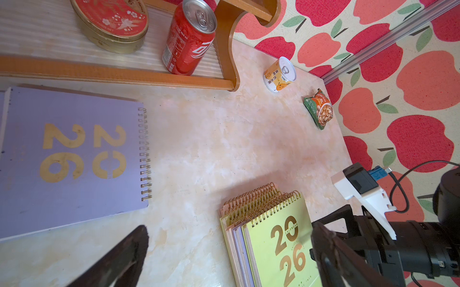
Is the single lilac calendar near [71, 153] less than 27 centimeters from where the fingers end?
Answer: Yes.
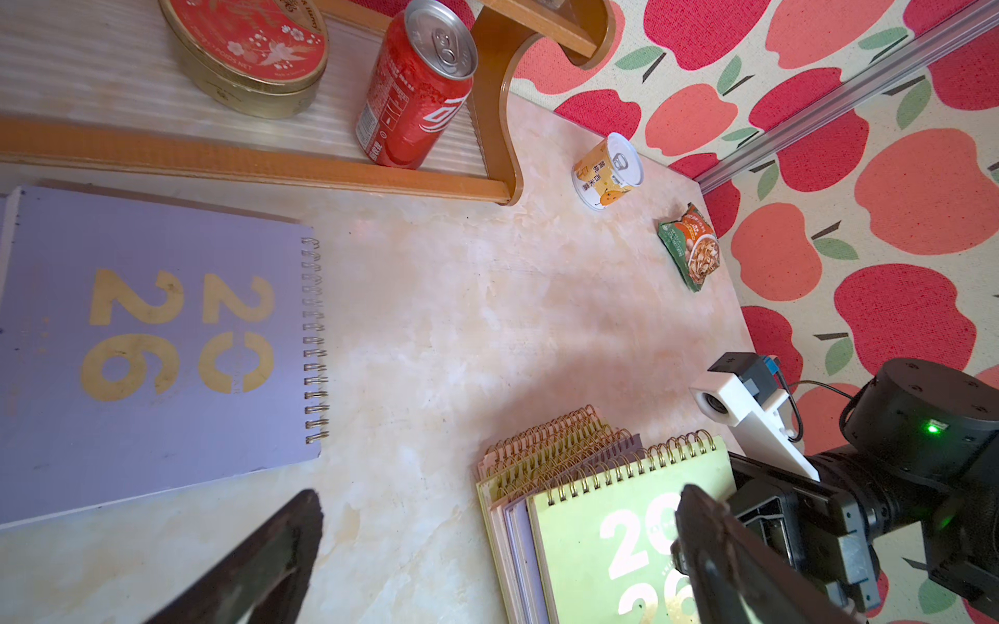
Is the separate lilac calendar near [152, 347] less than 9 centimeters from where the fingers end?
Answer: No.
